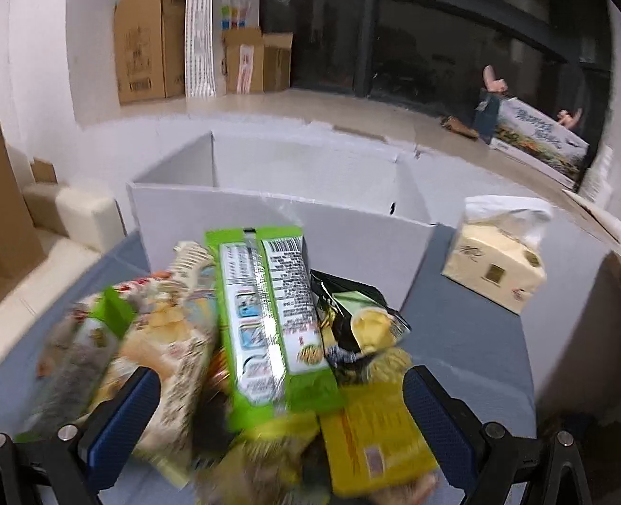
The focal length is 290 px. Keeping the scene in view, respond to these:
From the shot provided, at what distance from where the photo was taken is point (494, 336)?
0.292 meters

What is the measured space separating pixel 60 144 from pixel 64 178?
0.143 meters

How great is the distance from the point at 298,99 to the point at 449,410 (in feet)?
2.546

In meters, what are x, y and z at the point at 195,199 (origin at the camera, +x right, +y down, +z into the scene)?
(-0.102, -0.049, 0.245)

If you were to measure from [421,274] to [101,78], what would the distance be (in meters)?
1.017

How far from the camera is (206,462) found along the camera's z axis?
0.137 m

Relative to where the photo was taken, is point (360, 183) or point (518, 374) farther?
point (360, 183)

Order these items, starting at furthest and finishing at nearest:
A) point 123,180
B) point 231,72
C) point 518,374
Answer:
1. point 231,72
2. point 123,180
3. point 518,374

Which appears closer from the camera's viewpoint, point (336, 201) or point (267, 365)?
point (267, 365)

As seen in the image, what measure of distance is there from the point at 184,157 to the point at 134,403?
33.5 cm

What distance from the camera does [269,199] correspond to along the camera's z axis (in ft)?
0.783

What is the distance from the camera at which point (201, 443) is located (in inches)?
6.49

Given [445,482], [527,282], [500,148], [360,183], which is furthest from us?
[500,148]

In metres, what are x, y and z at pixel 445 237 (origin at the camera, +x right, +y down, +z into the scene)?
(0.226, -0.030, 0.451)

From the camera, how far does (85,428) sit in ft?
0.174

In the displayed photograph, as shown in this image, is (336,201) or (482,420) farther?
(336,201)

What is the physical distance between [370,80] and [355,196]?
67.0 centimetres

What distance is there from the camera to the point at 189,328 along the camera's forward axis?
7.09 inches

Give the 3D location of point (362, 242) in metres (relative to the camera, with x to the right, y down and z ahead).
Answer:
(0.046, -0.009, 0.254)

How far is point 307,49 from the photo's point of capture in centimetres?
84.9

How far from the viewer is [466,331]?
29.4 cm

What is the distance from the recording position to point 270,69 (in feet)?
2.438

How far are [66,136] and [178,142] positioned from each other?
509 millimetres
